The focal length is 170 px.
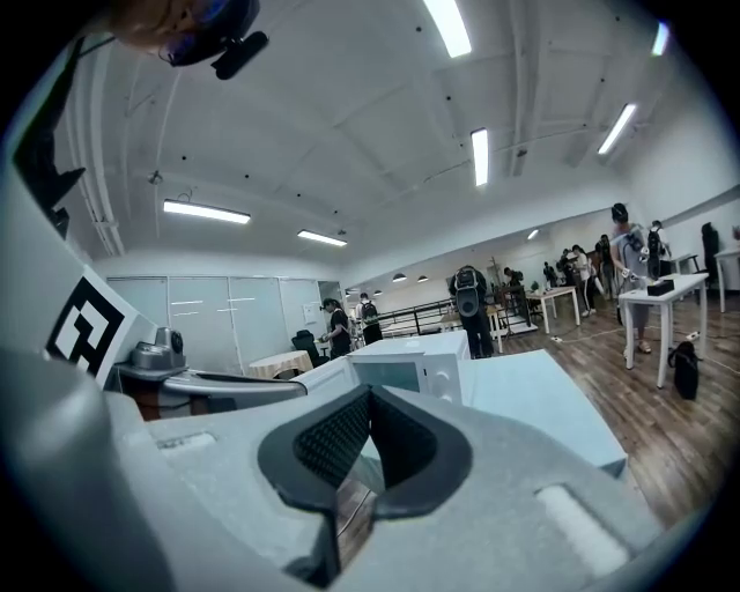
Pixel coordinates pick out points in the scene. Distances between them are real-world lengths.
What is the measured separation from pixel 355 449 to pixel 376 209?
4470 millimetres

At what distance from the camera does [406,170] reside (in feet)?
9.31

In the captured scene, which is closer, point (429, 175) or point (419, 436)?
point (419, 436)

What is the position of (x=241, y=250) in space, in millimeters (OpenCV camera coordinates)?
(-2591, -914, 2879)

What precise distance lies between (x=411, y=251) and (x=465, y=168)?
218.2 cm

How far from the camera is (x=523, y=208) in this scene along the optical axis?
2752 millimetres

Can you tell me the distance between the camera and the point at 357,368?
2.272ft

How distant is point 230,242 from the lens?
2.72 meters

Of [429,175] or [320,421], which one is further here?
[429,175]

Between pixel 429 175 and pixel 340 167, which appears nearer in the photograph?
pixel 340 167

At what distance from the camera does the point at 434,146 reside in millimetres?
2283

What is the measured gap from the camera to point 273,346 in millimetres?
3032

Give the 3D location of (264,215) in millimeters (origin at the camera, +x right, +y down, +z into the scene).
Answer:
(-2215, -1652, 3015)

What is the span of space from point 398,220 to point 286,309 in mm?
3371

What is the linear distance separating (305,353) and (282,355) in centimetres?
44.6

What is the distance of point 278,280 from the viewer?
3.43m

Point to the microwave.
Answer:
(409,368)

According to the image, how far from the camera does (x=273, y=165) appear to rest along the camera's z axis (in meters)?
2.10
